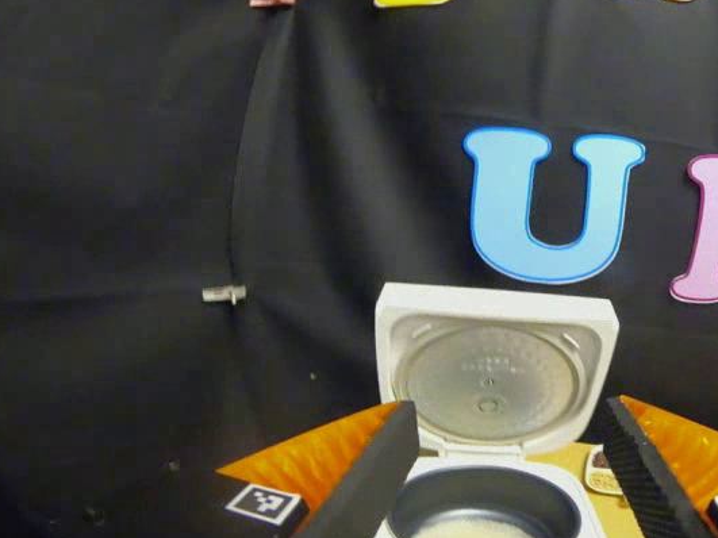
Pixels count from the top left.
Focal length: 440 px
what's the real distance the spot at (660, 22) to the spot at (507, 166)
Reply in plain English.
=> Straight-line distance, the spot at (660, 22) to the spot at (507, 166): 44.6 centimeters.
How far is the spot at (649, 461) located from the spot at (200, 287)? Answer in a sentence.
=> The 3D distance between the spot at (649, 461) and the spot at (200, 287) comes to 92.7 centimeters.
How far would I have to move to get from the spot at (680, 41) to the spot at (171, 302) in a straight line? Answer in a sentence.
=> The distance separating the spot at (680, 41) and the spot at (171, 302) is roughly 115.9 centimeters.
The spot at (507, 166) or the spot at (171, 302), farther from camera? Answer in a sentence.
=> Of the spot at (507, 166) and the spot at (171, 302), the camera is farther from the spot at (171, 302).
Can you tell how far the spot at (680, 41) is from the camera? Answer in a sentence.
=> The range from the camera to the spot at (680, 41) is 50.5 centimeters.
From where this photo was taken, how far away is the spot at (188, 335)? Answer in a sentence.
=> The distance between the lens and the spot at (188, 335) is 89.3 centimeters.
